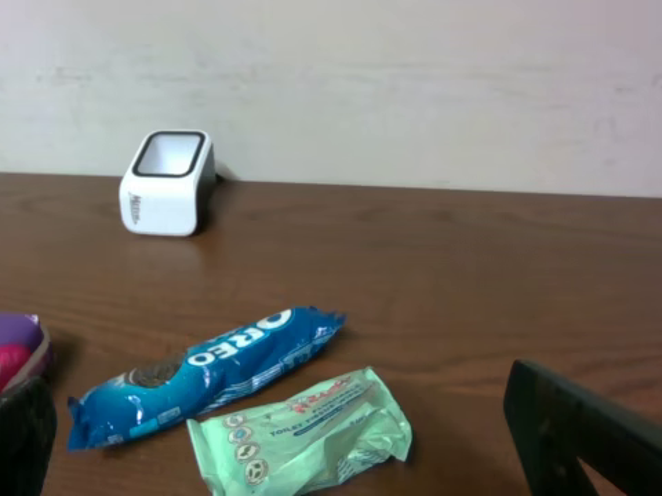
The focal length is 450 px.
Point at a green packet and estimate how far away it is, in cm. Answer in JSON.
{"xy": [301, 430], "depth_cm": 24.3}
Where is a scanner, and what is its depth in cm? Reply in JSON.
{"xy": [166, 185], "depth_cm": 47.6}
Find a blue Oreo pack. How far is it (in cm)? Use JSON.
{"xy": [211, 371], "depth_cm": 28.6}
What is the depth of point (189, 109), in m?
0.594
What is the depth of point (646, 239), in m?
0.462
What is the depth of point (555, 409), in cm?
7.9
